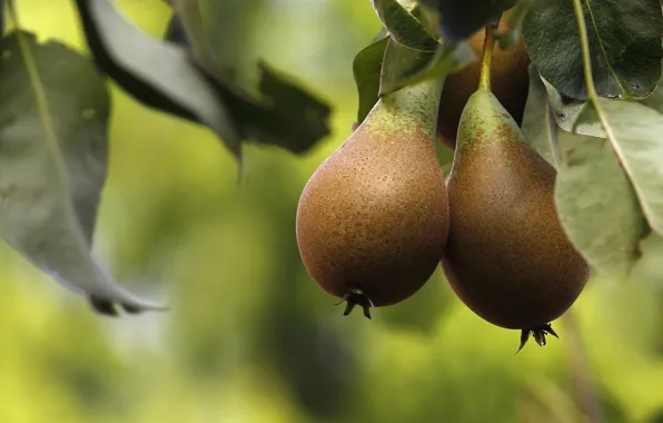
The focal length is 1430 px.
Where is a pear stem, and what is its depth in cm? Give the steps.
Location: (487, 58)
Edge pixels: (483, 89), (492, 23)
Apparent span = √((492 - 483)² + (89 - 23)²) = 67 px
True span ≈ 2.6 cm
Distance = focal length × true span / apparent span = 1430 × 2.6 / 67 = 55.5 cm
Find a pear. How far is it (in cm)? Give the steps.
Location: (506, 224)
Edge pixels: (488, 30), (540, 344)
Apparent span = √((540 - 488)² + (344 - 30)²) = 318 px
True span ≈ 11.5 cm
Distance = focal length × true span / apparent span = 1430 × 11.5 / 318 = 51.7 cm
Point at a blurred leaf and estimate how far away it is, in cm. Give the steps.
Location: (597, 205)
Edge pixels: (575, 135), (621, 276)
Apparent span = √((621 - 575)² + (276 - 135)²) = 148 px
True span ≈ 5.0 cm
Distance = focal length × true span / apparent span = 1430 × 5.0 / 148 = 48.3 cm
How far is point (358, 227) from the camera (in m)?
0.511
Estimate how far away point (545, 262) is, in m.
0.514
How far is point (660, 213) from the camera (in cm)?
48.1
